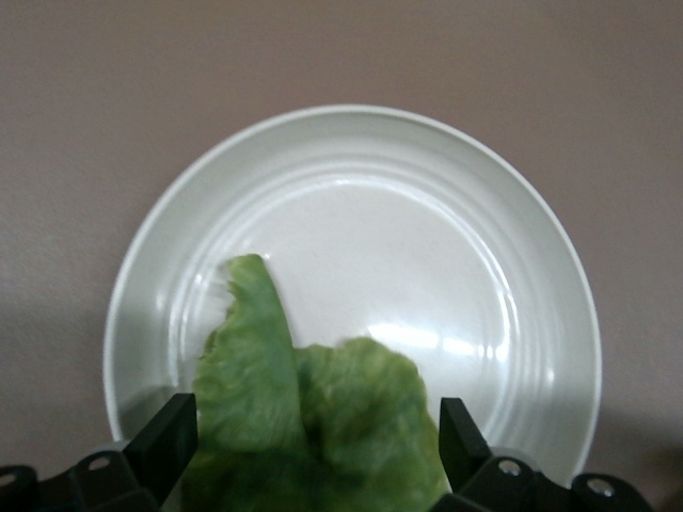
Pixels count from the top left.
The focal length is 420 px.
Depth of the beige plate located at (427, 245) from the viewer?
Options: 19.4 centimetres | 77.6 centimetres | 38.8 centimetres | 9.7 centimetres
19.4 centimetres
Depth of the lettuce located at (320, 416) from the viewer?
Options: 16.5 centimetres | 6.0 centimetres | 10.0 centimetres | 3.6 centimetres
16.5 centimetres
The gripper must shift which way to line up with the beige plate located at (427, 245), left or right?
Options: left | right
right
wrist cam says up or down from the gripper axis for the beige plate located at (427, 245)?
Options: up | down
up
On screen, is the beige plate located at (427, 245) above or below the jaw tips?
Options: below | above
above
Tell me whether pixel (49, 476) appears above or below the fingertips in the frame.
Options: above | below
below
